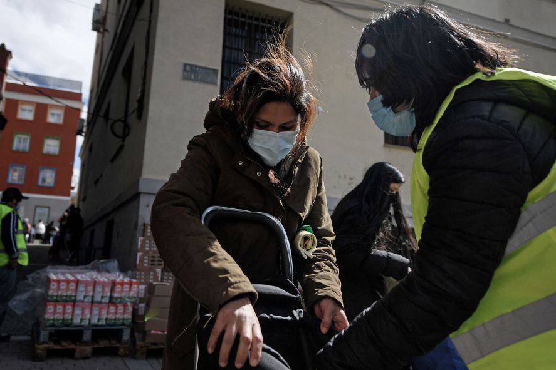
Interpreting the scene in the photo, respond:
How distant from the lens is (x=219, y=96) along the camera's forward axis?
1919mm

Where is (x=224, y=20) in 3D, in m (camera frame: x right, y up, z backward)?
(-0.88, 2.71, -7.34)

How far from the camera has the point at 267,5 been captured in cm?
722

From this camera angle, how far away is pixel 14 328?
20.6 feet

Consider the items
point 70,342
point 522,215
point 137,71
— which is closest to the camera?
point 522,215

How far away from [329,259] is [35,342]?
4.35 meters

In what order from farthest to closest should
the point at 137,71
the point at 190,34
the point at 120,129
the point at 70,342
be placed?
the point at 120,129 > the point at 137,71 > the point at 190,34 > the point at 70,342

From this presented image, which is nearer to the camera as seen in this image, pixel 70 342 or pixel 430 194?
pixel 430 194

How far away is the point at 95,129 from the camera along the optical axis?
602 inches

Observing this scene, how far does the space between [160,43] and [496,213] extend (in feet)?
20.3

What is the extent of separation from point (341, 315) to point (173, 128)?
5.29 metres

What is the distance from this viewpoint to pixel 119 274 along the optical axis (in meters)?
5.53

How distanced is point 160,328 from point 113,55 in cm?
843

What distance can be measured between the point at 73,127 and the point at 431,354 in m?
40.9

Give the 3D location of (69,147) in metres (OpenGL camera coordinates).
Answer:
(-17.77, 3.21, -38.05)

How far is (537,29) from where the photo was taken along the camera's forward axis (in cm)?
952

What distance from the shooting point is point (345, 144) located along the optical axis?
7425 mm

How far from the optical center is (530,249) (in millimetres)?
1055

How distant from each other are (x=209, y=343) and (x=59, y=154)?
40575 mm

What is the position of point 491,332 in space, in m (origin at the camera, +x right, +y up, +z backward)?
(0.53, -0.36, -1.10)

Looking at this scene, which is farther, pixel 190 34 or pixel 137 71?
pixel 137 71

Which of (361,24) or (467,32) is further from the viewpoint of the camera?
(361,24)

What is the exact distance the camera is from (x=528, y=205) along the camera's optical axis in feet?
3.48
